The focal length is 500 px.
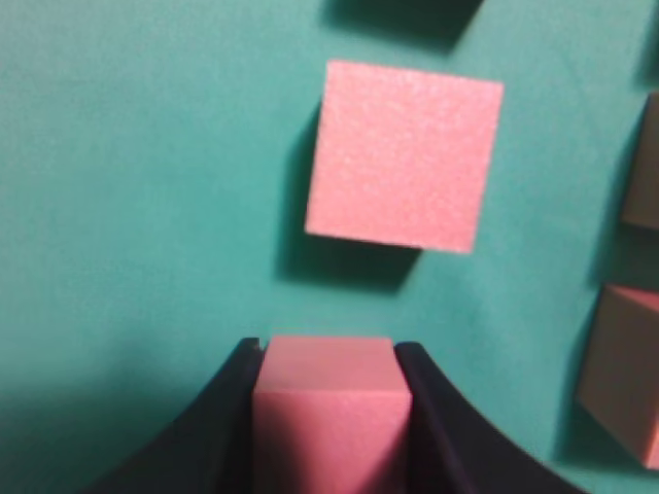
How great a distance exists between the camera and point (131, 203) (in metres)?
0.120

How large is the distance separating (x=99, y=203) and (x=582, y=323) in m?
0.119

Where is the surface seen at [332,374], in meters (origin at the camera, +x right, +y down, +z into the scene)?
(0.000, 0.028, 0.097)

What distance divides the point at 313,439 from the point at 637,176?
0.300 ft

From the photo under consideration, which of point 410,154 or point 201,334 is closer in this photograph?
point 410,154

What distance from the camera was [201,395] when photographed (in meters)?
0.091

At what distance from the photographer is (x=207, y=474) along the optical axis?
70 mm

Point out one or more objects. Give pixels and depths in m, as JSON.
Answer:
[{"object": "pink cube", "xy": [328, 396], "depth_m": 0.091}, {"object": "teal tabletop", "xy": [134, 206], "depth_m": 0.120}]

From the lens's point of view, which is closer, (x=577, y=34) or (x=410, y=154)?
(x=410, y=154)

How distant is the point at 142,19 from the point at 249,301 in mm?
69

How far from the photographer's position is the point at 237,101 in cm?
11.6

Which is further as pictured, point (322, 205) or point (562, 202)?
point (562, 202)

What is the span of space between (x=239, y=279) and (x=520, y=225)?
68mm

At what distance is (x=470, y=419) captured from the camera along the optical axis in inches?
3.32

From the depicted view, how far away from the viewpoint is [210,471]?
0.072 metres

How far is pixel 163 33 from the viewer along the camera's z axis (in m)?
0.113

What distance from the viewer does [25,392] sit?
12.8cm

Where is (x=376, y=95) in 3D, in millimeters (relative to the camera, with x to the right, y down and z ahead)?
(8, -23, 89)
